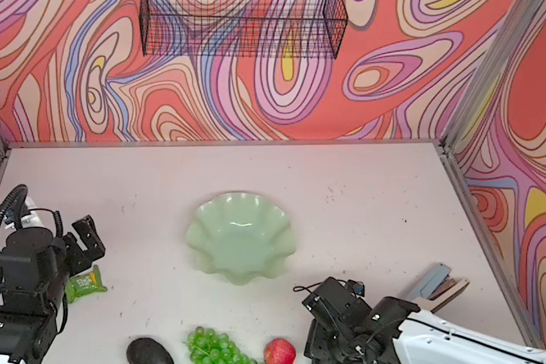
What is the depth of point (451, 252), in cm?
104.3
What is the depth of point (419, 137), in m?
1.294
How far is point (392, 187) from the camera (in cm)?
115.3
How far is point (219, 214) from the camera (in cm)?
104.5
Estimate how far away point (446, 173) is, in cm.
120.0
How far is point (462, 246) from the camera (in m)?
1.063
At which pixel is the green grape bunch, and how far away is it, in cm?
(213, 351), 82.8 cm
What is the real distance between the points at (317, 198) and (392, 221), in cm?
17.7
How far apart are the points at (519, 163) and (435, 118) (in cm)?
27.4
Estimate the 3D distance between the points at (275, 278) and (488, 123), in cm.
67.3
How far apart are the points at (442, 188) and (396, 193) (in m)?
0.124
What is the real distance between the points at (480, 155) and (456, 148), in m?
0.116
